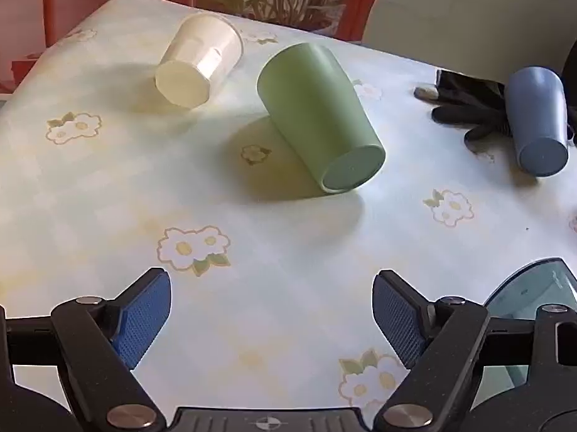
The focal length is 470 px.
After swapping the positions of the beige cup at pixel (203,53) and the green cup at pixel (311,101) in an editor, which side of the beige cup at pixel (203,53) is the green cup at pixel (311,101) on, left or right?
left

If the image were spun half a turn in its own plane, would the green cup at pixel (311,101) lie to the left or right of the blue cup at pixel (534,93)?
right

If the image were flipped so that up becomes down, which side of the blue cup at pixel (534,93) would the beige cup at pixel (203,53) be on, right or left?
left

